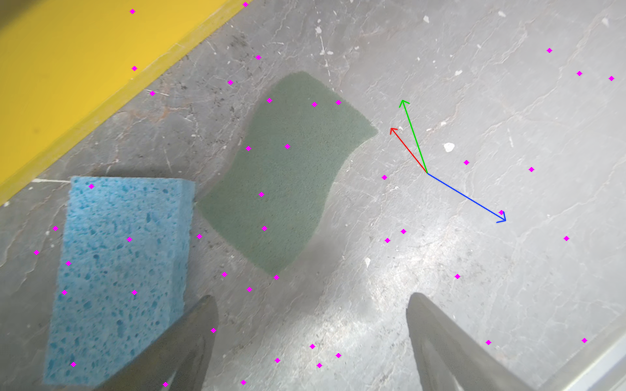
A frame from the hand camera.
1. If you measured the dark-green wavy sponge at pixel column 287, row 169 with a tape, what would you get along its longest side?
Roughly 111 millimetres at its longest.
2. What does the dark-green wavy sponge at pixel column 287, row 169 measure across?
About 63 millimetres, judging by the image.
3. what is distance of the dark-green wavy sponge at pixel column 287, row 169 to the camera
Maybe 137 millimetres.
